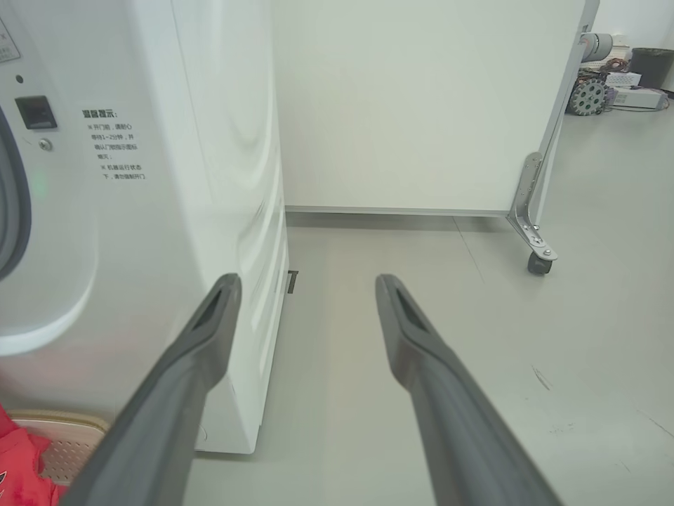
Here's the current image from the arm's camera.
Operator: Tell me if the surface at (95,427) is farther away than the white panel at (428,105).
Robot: no
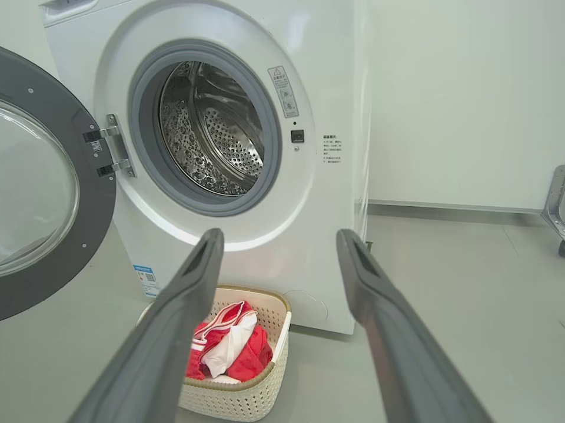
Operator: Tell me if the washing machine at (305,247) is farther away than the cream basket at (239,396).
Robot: yes
